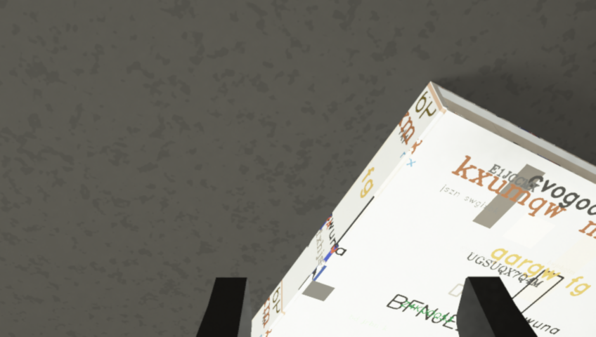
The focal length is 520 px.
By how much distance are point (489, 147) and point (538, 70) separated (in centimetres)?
2.6

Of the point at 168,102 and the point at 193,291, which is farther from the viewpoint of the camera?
the point at 193,291

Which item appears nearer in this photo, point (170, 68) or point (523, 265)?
point (170, 68)

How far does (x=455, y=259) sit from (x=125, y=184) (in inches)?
4.17

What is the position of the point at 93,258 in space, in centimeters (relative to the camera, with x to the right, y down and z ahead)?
(-7.1, 3.1, 18.1)

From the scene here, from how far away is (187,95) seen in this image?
14.5 cm

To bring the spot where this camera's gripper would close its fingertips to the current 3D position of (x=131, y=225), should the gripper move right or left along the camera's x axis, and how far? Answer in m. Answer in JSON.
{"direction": "left", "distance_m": 0.067}

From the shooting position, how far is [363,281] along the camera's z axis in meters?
0.169

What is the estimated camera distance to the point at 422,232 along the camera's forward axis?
157 mm

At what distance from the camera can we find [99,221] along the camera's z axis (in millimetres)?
171

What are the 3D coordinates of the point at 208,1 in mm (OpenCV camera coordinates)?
(-22, -42, 130)

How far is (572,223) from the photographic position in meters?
0.156

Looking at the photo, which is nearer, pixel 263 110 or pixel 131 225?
pixel 263 110

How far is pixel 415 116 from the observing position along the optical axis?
5.70 inches

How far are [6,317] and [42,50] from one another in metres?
0.116

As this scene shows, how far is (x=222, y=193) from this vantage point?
0.544 ft

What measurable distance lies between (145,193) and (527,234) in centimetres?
11.9

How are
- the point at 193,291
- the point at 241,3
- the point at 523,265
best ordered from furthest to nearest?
the point at 193,291 > the point at 523,265 > the point at 241,3

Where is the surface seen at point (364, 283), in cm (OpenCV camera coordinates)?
(2.2, 3.8, 17.0)

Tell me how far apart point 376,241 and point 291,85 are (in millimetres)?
54

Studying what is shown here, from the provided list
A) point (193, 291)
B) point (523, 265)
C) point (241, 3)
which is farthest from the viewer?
point (193, 291)

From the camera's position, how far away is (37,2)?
12.9 centimetres

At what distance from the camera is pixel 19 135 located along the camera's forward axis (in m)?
0.151

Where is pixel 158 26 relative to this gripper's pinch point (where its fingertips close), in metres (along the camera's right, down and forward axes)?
(-0.048, -0.063, 0.023)

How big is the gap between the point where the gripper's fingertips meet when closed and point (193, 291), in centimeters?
9.8

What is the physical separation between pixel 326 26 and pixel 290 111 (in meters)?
0.027
